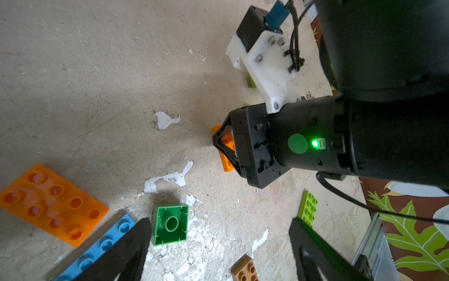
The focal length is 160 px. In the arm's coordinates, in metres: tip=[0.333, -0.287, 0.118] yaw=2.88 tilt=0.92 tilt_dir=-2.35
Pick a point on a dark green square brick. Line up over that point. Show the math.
Dark green square brick: at (171, 223)
Spot straight below the gripper: (177, 211)
Gap right in the image ≈ -0.006 m
Gap up in the image ≈ -0.010 m
Image right, in the arm's axes = (cos(yaw), sin(yaw)) = (cos(2.88), sin(2.88)) = (-0.966, 0.259)
Image up, in the arm's axes = (-sin(yaw), cos(yaw)) = (-0.259, -0.966)
Move = gap right * image right + gap up * image up = -0.006 * (-0.966, 0.259) + (-0.010) * (-0.259, -0.966) = (0.008, 0.008) m
Target = tip + move = (0.333, -0.287) + (0.008, 0.008) = (0.341, -0.279) m
Length of the move = sqrt(0.008^2 + 0.008^2) = 0.011 m
Lined up before moving (within 0.02 m)? 0.011 < 0.02, so yes
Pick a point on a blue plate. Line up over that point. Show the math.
Blue plate: at (101, 246)
Spot straight below the gripper: (177, 211)
Gap right in the image ≈ -0.060 m
Gap up in the image ≈ -0.021 m
Image right, in the arm's axes = (cos(yaw), sin(yaw)) = (cos(2.88), sin(2.88)) = (-0.966, 0.259)
Image up, in the arm's axes = (-sin(yaw), cos(yaw)) = (-0.259, -0.966)
Move = gap right * image right + gap up * image up = -0.060 * (-0.966, 0.259) + (-0.021) * (-0.259, -0.966) = (0.063, 0.005) m
Target = tip + move = (0.333, -0.287) + (0.063, 0.005) = (0.396, -0.282) m
Length of the move = sqrt(0.063^2 + 0.005^2) = 0.063 m
Lined up before moving (within 0.02 m)? 0.063 >= 0.02, so no
